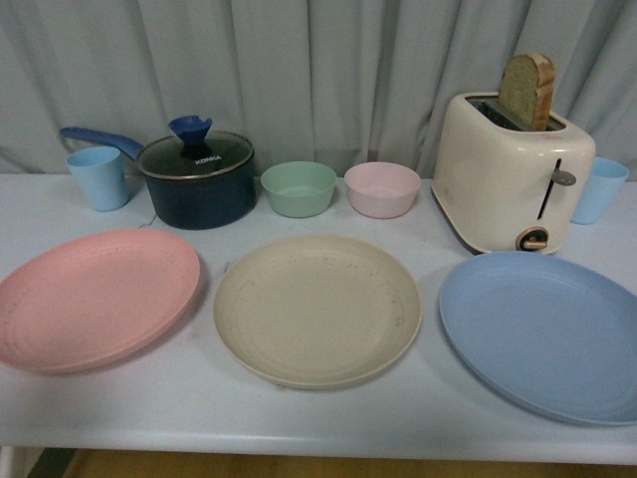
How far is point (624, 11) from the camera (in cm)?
52.7
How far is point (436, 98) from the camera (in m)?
0.598
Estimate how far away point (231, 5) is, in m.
0.529
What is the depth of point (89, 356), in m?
0.385
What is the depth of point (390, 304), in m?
0.448
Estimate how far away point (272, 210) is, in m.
0.624
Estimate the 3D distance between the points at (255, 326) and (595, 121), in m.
0.622
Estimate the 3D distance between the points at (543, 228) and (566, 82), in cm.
24.5
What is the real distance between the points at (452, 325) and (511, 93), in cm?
34.7
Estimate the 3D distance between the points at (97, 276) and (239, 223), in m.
0.201
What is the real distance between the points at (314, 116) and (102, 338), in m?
0.435
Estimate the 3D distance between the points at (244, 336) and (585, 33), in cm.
59.1
